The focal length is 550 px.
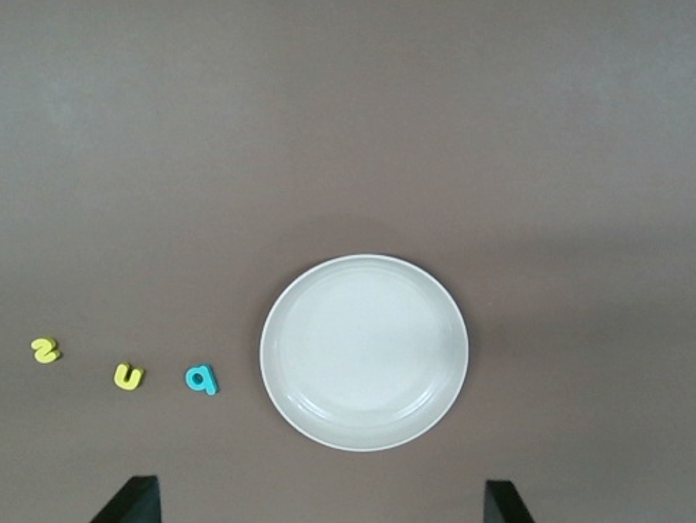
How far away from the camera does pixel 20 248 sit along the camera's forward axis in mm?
524

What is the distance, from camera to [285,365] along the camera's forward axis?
538mm

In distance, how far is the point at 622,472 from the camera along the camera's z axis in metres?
0.569

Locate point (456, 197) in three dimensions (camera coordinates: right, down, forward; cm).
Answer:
(10.1, -5.9, 51.6)

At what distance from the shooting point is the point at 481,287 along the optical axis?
1.744 ft

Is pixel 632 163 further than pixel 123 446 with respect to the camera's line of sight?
No

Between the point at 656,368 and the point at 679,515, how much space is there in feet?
0.590

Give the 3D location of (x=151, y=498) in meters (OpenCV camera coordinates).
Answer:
(-0.052, 0.063, 0.144)

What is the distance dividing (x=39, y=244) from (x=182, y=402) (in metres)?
0.203

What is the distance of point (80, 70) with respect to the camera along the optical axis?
0.495 metres

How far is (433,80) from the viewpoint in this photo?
0.496m

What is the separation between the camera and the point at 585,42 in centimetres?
49.0

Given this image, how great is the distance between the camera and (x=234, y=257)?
0.526 metres

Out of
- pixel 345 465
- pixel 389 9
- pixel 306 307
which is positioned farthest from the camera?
pixel 345 465

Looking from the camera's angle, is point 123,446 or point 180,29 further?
point 123,446

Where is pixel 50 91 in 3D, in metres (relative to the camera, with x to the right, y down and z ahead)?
(-0.262, -0.149, 0.498)

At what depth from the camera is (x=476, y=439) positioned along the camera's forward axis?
0.561 meters

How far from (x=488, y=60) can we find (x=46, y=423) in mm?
556

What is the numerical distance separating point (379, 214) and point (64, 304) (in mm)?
314

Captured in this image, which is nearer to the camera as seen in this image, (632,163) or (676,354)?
(632,163)

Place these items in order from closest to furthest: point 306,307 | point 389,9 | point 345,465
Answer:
point 389,9, point 306,307, point 345,465

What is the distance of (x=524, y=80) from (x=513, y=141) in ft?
0.176

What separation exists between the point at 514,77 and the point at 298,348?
12.63 inches
